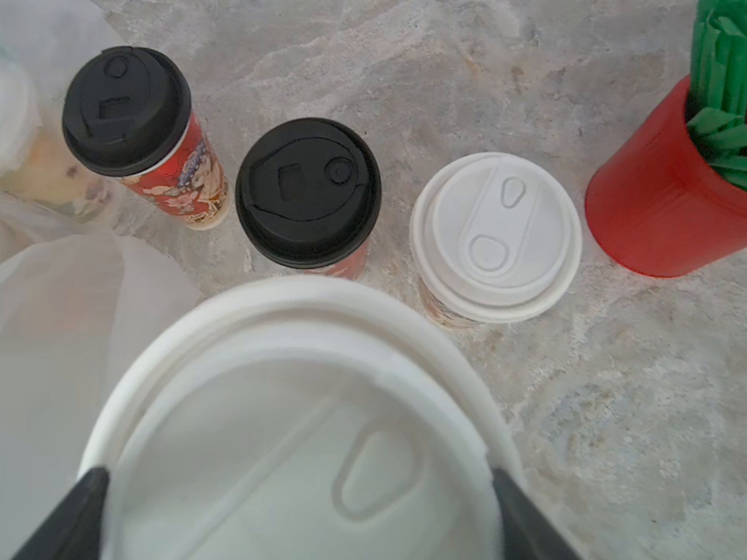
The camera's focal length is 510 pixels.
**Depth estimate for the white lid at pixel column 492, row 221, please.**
0.275 metres

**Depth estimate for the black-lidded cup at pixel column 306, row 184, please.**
0.299 metres

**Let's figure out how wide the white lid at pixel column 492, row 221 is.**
0.089 metres

